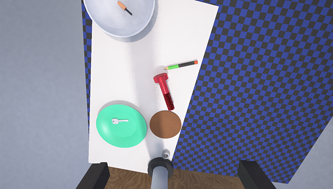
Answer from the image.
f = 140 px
Query: Need the camera-distance difference: the coaster @ (165,124) minus the bowl @ (120,17). Report lengths in centimetres. No need to be exact.
Result: About 10 centimeters.
Query: Order the key @ (117,120) and the pencil @ (181,65) by distance to the camera: which is closest?
Result: The pencil.
Query: Depth reading at the plug @ (123,7)? Report lengths in centimetres. No need to be exact.
Result: About 31 centimeters.
Query: camera to the bolt @ (164,89) longer than camera to the nut @ (165,156)? Write 1 for yes and 0 for no.
Result: 0
Query: Quick one: depth of the plate @ (122,129)? Report lengths in centimetres. No need to be exact.
Result: About 43 centimeters.
Query: Now determine: pixel (243,135) or pixel (48,123), which is farther from the camera?
Result: Pixel (48,123).
Query: i need the depth for pixel (62,93)
Report lengths in centimetres. No need to be exact.
Result: About 118 centimeters.
